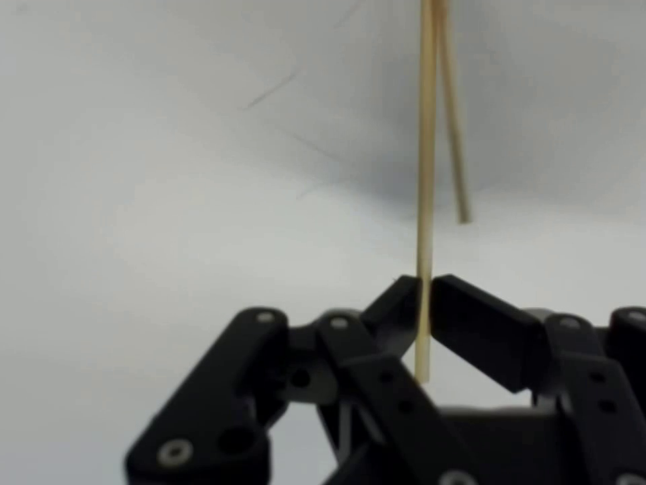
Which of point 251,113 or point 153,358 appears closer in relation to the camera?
point 251,113

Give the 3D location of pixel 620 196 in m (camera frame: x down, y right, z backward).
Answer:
(-0.017, 0.112, -0.185)

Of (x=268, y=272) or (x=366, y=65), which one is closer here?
(x=366, y=65)

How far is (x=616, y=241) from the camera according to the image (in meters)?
0.191

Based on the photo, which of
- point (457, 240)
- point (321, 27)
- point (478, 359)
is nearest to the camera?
point (478, 359)

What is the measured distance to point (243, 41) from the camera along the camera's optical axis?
18.1cm

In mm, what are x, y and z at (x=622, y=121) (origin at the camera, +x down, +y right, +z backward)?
(-43, 107, -176)

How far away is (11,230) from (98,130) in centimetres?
6.5

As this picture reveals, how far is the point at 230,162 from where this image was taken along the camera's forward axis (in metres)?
0.197

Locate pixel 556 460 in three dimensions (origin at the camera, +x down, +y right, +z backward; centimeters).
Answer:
(3.7, 4.0, -8.3)

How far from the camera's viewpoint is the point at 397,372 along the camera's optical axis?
96 millimetres

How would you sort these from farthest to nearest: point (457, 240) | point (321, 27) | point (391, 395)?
point (457, 240), point (321, 27), point (391, 395)

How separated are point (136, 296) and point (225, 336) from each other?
0.124 metres

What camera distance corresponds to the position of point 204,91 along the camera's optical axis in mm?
189

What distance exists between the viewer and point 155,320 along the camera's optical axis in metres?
0.228

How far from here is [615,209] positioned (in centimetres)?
18.7

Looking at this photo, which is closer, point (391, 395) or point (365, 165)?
point (391, 395)

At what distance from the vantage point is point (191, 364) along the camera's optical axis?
234mm

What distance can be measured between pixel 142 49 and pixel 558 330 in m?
0.169

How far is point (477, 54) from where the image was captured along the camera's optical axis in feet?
0.569

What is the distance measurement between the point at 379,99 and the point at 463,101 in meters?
0.031

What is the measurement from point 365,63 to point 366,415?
5.19 inches

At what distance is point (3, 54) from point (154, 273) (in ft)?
0.334
